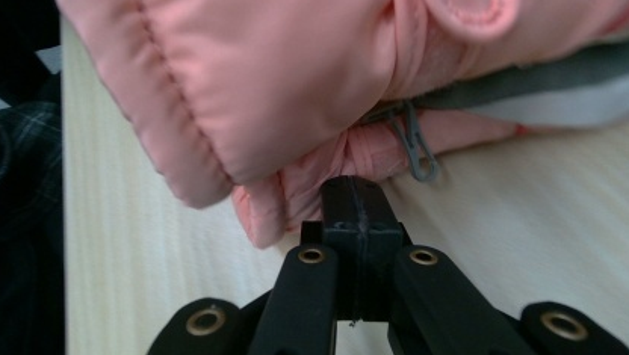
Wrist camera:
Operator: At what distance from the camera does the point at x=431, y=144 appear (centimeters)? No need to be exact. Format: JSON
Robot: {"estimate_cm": 15}
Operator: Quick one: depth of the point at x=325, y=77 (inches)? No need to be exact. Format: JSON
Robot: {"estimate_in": 4}
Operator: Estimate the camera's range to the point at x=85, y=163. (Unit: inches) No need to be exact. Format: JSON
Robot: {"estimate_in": 8}
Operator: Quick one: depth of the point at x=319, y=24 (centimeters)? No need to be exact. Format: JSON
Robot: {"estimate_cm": 9}
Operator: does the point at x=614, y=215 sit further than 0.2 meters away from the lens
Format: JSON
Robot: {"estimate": false}
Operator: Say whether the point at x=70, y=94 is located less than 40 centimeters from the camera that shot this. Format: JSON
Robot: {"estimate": true}
